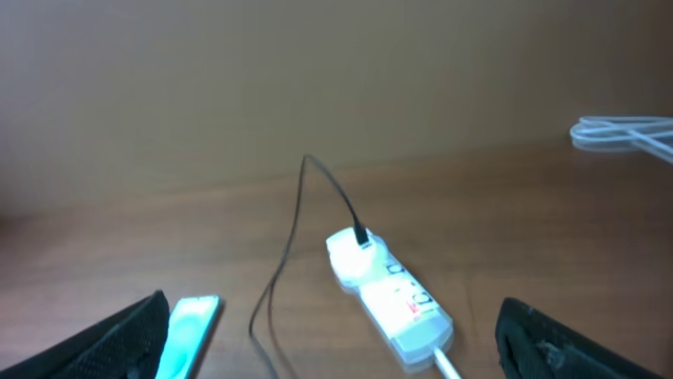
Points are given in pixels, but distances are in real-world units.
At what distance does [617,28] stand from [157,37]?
2.481 feet

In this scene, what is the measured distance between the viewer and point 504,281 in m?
0.41

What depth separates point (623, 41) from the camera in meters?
0.54

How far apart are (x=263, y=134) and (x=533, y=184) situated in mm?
492

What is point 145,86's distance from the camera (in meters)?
0.65

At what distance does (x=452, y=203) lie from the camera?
21.46 inches

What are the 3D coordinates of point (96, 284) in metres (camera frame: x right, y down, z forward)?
(-0.405, 0.164, 0.577)

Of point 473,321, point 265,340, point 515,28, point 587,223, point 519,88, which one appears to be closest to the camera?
point 473,321

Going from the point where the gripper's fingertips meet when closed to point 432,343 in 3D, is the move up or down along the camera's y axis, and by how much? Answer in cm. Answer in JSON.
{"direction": "down", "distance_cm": 12.1}

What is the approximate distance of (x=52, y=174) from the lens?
79.0 centimetres

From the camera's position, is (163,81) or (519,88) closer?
(519,88)

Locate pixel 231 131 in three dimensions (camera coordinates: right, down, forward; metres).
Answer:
(-0.205, -0.115, 0.688)

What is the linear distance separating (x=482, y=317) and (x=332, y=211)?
298 millimetres

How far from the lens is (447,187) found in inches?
22.92

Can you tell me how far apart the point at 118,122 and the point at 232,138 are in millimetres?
239

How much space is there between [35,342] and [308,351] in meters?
0.42

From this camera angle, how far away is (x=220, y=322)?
449 mm

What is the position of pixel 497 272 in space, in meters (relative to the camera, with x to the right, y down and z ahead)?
(0.203, 0.103, 0.420)

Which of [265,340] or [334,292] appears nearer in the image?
[265,340]

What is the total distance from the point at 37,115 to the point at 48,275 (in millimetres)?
333

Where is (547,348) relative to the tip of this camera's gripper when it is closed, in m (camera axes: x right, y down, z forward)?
(0.047, 0.000, -0.022)

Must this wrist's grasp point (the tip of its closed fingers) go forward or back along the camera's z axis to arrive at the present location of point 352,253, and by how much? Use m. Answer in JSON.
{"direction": "forward", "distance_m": 0.326}

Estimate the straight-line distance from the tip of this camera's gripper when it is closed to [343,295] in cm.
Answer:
36.3

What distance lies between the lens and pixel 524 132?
638mm

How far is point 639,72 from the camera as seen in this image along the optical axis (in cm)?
56.1

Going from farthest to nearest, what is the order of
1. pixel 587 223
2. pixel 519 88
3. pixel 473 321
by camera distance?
1. pixel 519 88
2. pixel 587 223
3. pixel 473 321

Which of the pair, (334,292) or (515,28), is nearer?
(334,292)
